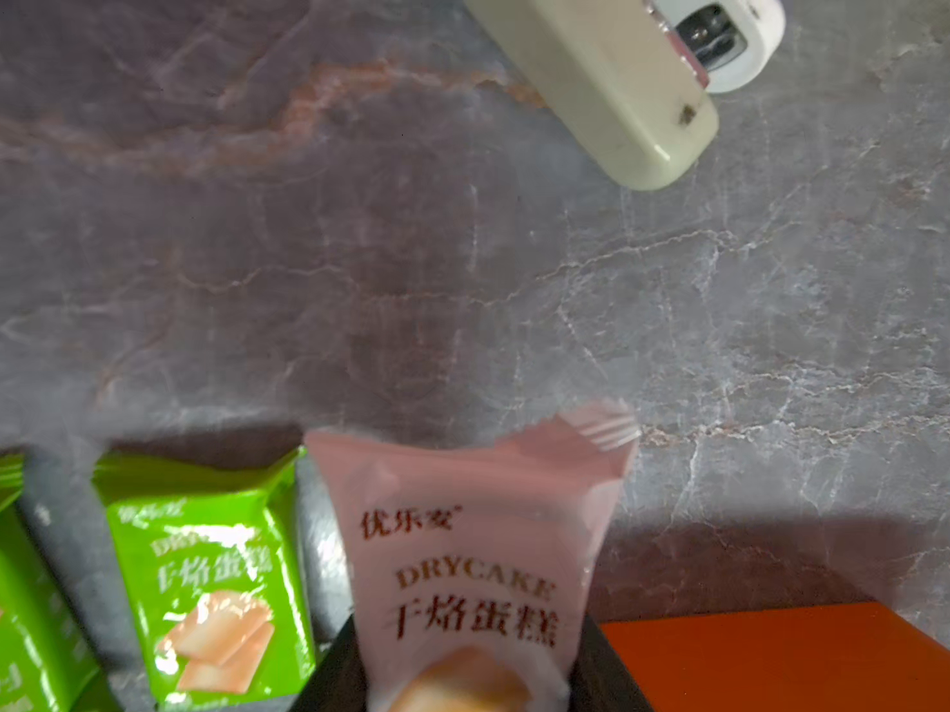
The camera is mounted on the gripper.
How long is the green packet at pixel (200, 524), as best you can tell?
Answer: ~0.068 metres
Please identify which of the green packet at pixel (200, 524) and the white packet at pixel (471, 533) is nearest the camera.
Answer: the white packet
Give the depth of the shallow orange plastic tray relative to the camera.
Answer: ~0.152 metres
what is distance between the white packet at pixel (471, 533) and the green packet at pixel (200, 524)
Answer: ~0.085 metres
